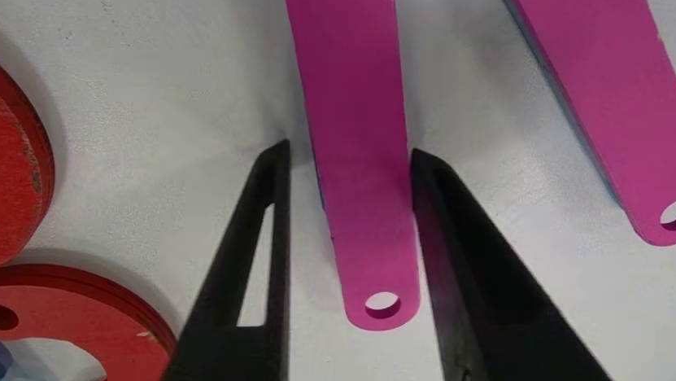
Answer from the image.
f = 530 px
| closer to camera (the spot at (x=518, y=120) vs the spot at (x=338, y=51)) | the spot at (x=338, y=51) |
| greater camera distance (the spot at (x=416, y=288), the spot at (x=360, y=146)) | the spot at (x=416, y=288) |
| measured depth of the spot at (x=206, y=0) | 0.103 metres |
